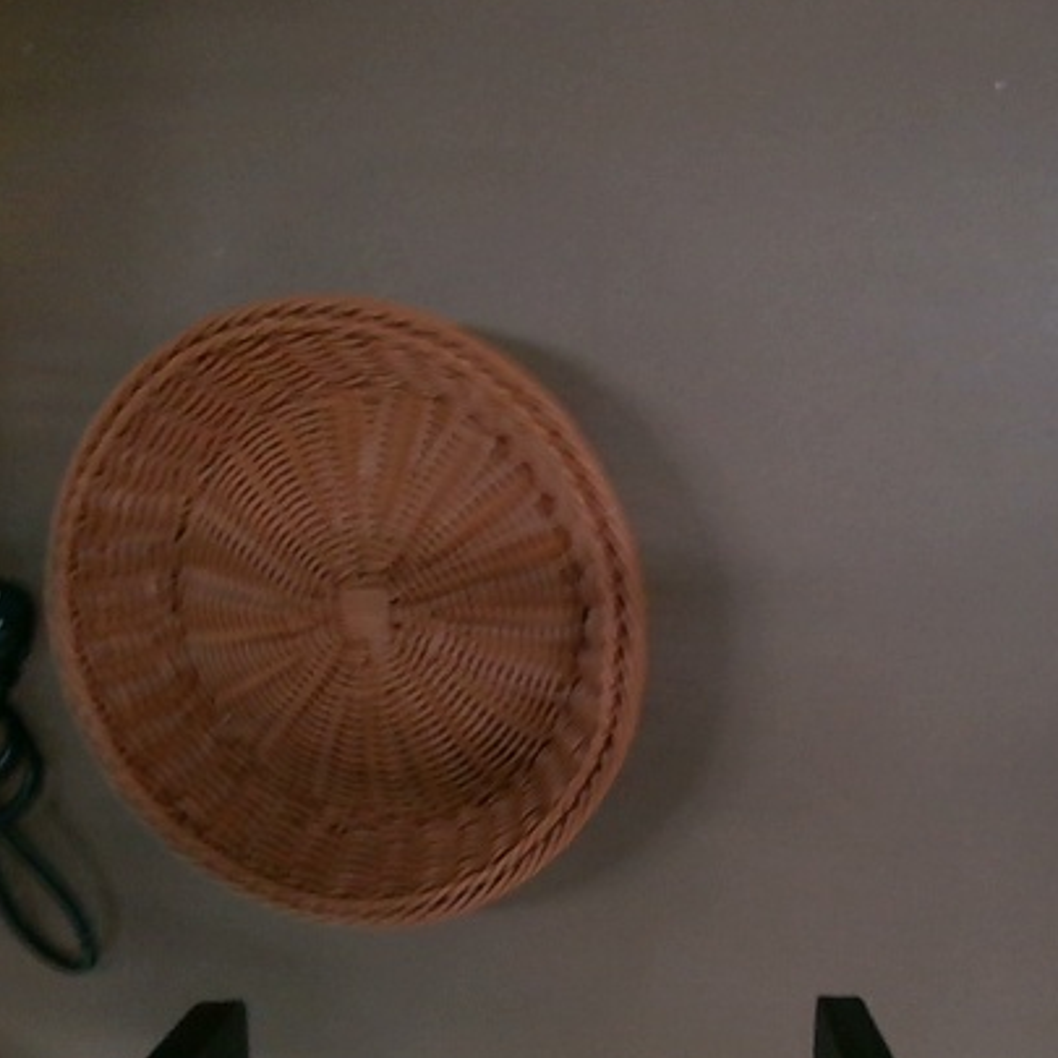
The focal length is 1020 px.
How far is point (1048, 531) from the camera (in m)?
0.458
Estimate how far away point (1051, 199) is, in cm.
43.4
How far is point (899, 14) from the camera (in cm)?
43.2
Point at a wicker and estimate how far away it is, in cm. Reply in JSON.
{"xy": [348, 583], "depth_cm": 50.4}
